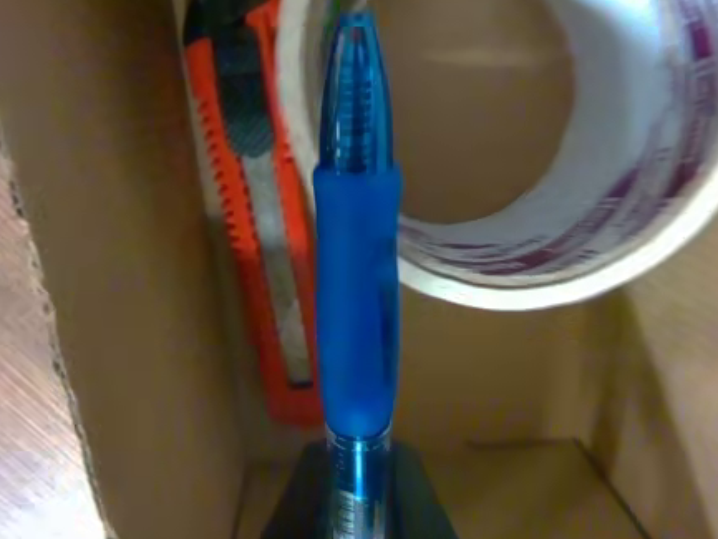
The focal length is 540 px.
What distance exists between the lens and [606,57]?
14.7 cm

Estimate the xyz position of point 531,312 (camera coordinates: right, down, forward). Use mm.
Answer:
(63, 16, 195)

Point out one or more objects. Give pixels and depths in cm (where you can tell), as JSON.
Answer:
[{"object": "box", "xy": [103, 307]}, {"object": "orange utility knife", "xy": [252, 241], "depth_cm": 17.1}, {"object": "blue pen", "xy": [354, 241], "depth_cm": 7.2}]

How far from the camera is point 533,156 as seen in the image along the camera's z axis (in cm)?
17.6

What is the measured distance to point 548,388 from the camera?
0.672 feet

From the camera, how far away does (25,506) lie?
0.210 m

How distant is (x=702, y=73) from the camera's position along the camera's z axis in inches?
4.35

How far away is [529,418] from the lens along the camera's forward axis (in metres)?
0.209

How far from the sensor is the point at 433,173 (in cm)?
17.6

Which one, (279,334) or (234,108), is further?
(279,334)

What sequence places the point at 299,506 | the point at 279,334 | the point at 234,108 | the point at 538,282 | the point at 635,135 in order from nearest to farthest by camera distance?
the point at 299,506, the point at 538,282, the point at 635,135, the point at 234,108, the point at 279,334

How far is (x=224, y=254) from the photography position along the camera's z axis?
180 millimetres

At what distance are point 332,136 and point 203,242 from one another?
0.109m

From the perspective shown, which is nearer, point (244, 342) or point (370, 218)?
point (370, 218)

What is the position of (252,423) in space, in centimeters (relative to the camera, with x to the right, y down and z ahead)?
(-4.0, 5.8, 20.1)

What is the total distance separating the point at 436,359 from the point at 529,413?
45mm

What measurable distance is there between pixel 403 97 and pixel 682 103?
7.9 cm

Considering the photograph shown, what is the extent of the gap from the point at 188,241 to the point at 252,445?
0.296 feet
